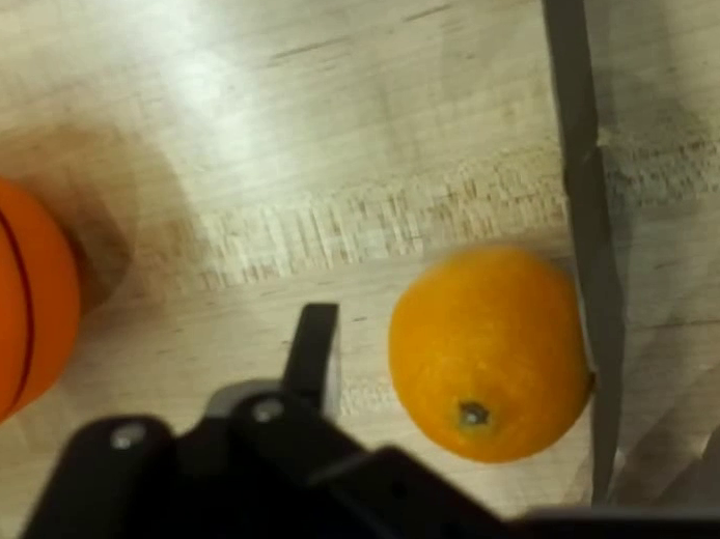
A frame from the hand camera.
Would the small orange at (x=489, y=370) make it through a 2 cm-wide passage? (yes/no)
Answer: No.
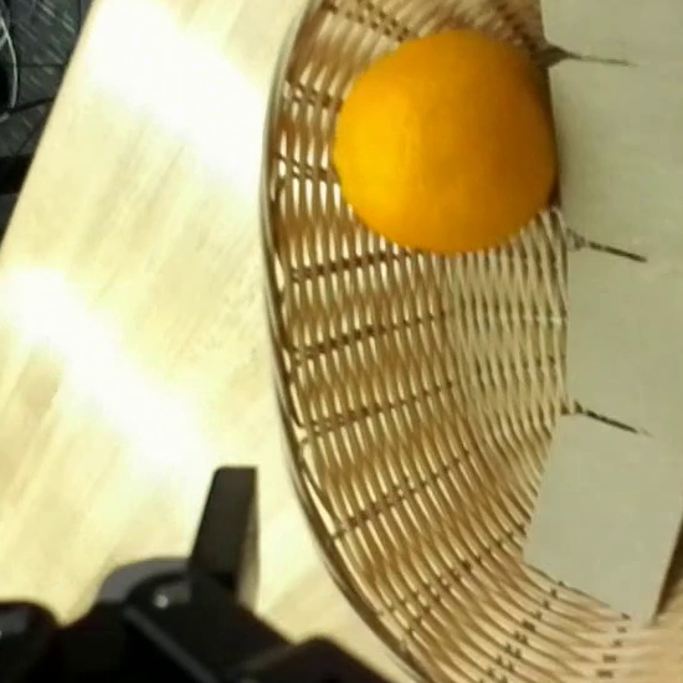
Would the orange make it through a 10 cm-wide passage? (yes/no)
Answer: Yes.
